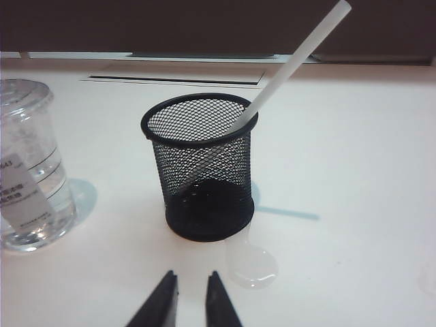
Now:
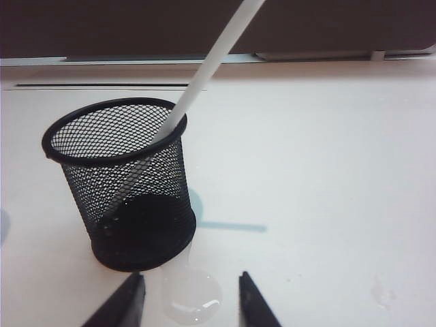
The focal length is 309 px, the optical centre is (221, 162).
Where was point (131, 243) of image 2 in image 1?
[200, 217]
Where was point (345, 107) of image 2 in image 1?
[402, 112]
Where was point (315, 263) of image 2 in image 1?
[365, 252]
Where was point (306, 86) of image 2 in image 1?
[363, 89]
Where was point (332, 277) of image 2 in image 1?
[380, 265]
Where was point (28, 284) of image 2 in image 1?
[115, 243]
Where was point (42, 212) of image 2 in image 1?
[122, 187]
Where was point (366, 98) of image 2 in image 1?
[425, 104]
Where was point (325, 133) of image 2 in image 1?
[380, 136]
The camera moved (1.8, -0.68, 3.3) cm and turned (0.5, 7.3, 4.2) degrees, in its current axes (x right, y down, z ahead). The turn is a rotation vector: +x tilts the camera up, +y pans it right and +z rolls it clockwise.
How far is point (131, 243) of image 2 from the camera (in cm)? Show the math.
Same point in image 1: (200, 217)
Lens distortion: small
Corrected for the turn = (200, 217) rotated by (-0.5, -7.3, -4.2) degrees = (164, 224)
Shift in x = 164 − 131 = 33 px
Pixels from centre = 164 − 221 = -57 px
Depth = (focal length × move right − pixels from centre × move ahead) ÷ shift = (309 × 1.8 − (-57) × 3.3) ÷ 33 = (556.2 − (-188.1)) ÷ 33 = 744.3 ÷ 33 = 22.6 cm
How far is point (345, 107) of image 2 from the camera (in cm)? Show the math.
Same point in image 1: (402, 112)
Lens distortion: small
Corrected for the turn = (402, 112) rotated by (-0.5, -7.3, -4.2) degrees = (349, 107)
Shift in x = 349 − 345 = 4 px, too small to triangulate
Estimated depth ≈ 43.2 cm
